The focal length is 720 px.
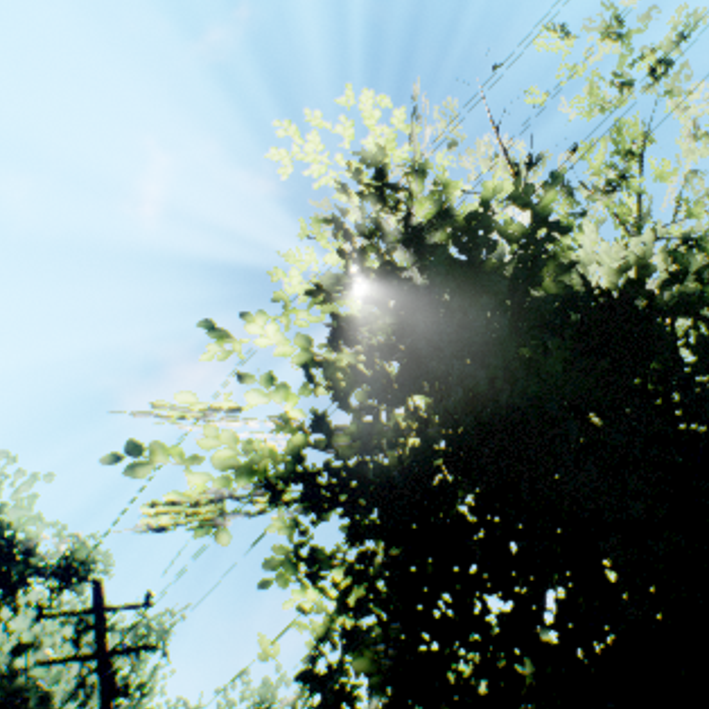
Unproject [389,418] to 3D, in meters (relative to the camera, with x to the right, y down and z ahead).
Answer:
(0.23, 0.34, 4.17)

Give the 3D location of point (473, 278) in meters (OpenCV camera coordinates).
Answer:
(0.62, -0.39, 3.66)

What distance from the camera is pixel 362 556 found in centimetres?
365

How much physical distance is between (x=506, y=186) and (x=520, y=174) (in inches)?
690

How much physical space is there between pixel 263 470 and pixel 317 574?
653 mm

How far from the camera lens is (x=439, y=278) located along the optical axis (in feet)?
13.3

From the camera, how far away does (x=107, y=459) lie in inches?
161

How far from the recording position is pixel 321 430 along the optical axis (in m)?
3.85

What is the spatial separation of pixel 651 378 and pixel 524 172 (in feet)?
60.5

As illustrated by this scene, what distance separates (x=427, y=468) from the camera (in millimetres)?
3710

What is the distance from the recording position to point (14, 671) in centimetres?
2463

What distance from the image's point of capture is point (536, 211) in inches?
141

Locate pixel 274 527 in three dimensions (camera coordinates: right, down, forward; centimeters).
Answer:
(-36, 84, 397)

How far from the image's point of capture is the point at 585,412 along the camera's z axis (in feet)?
13.5

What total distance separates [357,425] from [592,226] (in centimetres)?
189

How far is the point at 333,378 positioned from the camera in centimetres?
382
